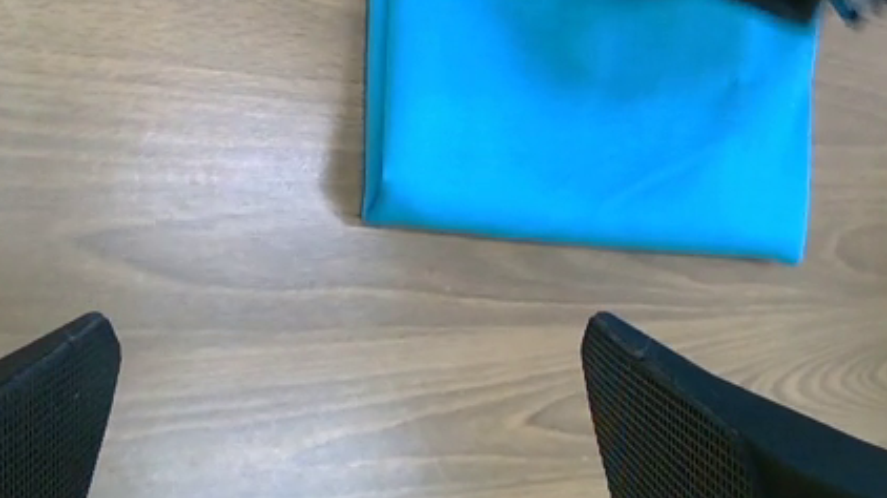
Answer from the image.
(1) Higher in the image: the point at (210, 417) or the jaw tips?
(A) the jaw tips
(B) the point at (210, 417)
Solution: A
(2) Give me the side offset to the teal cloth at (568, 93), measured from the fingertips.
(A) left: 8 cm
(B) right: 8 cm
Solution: B
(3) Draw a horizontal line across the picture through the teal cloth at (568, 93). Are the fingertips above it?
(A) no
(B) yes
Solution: A
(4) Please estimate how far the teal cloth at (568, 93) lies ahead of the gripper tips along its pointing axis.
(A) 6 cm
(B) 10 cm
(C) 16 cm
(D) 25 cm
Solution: C
